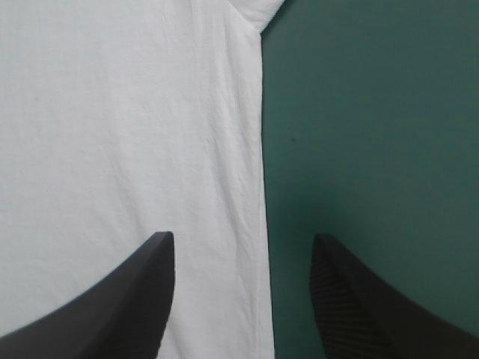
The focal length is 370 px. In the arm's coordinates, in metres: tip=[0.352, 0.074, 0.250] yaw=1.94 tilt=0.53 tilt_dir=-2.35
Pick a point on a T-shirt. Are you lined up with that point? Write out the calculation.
T-shirt: at (130, 97)
Spot straight below the gripper: (289, 228)
Error right in the picture ≈ -0.135 m
Error up in the picture ≈ 0.107 m
Picture right, in the arm's axes = (cos(yaw), sin(yaw)) = (cos(1.94), sin(1.94)) = (-0.361, 0.933)
Picture up, in the arm's axes = (-sin(yaw), cos(yaw)) = (-0.933, -0.361)
Move = error right · picture right + error up · picture up = -0.135 · (-0.361, 0.933) + 0.107 · (-0.933, -0.361) = (-0.051, -0.165) m
Goal = tip + move = (0.352, 0.074) + (-0.051, -0.165) = (0.301, -0.091) m
Length of the move = √((-0.051)² + (-0.165)²) = 0.173 m
Lined up (within 0.02 m)? 0.173 ≥ 0.02, so no
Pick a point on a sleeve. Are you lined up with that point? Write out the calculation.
Sleeve: at (258, 11)
Spot straight below the gripper: (289, 228)
Error right in the picture ≈ -0.026 m
Error up in the picture ≈ 0.176 m
Picture right, in the arm's axes = (cos(yaw), sin(yaw)) = (cos(1.94), sin(1.94)) = (-0.361, 0.933)
Picture up, in the arm's axes = (-sin(yaw), cos(yaw)) = (-0.933, -0.361)
Move = error right · picture right + error up · picture up = -0.026 · (-0.361, 0.933) + 0.176 · (-0.933, -0.361) = (-0.155, -0.088) m
Goal = tip + move = (0.352, 0.074) + (-0.155, -0.088) = (0.197, -0.014) m
Length of the move = √((-0.155)² + (-0.088)²) = 0.178 m
Lined up (within 0.02 m)? 0.178 ≥ 0.02, so no
